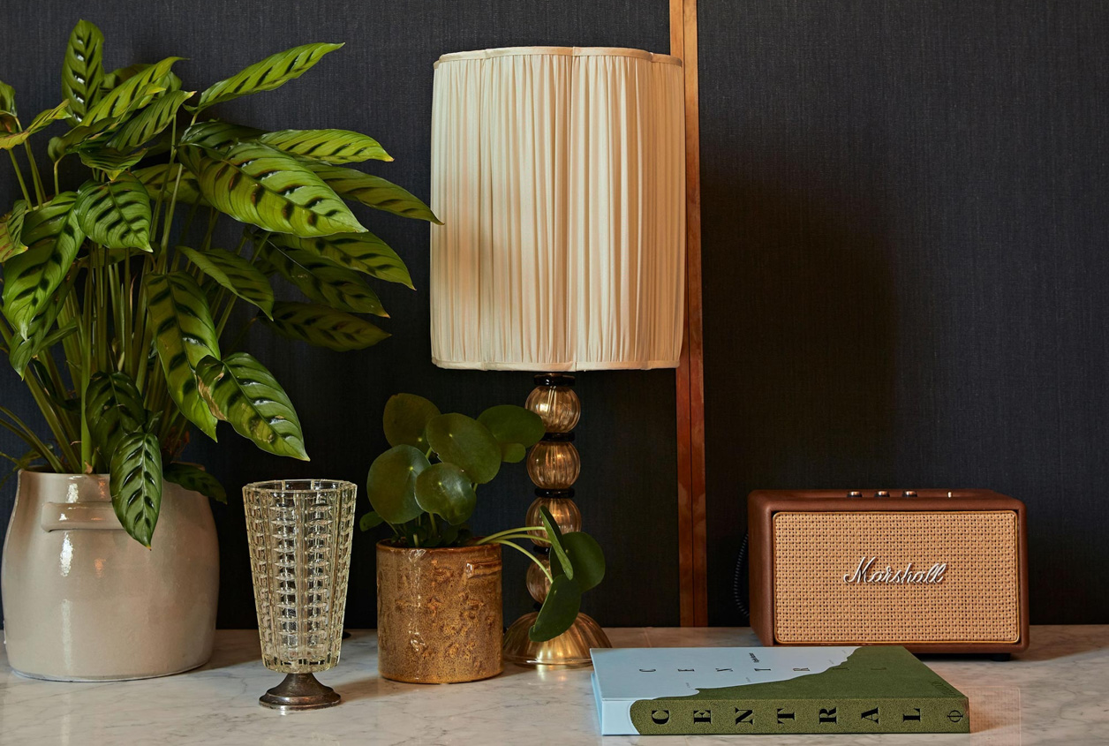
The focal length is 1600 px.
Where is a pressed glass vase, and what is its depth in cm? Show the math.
Position in the image: (301, 581)
Opposite edges: (301, 707), (303, 479)
Size in the image = sqrt((303 - 301)^2 + (707 - 479)^2) = 228 px
Real size: about 20.7 cm
Distance = focal length * real size / size in the image = 1600 * 20.7 / 228 = 145.3 cm
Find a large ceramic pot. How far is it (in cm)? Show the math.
Position in the image: (438, 613)
Opposite edges: (436, 549), (441, 683)
Size in the image = sqrt((441 - 436)^2 + (683 - 549)^2) = 134 px
Real size: about 12.8 cm
Distance = focal length * real size / size in the image = 1600 * 12.8 / 134 = 152.8 cm
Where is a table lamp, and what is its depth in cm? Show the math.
Position in the image: (559, 246)
Opposite edges: (550, 663), (559, 47)
Size in the image = sqrt((559 - 550)^2 + (663 - 47)^2) = 616 px
Real size: about 59.7 cm
Distance = focal length * real size / size in the image = 1600 * 59.7 / 616 = 155.1 cm
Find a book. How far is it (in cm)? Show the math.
Position in the image: (772, 692)
Opposite edges: (596, 685), (965, 698)
Size in the image = sqrt((965 - 596)^2 + (698 - 685)^2) = 369 px
Real size: about 32.4 cm
Distance = focal length * real size / size in the image = 1600 * 32.4 / 369 = 140.5 cm
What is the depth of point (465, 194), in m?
1.566
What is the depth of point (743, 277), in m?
1.804
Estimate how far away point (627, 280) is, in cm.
154.8
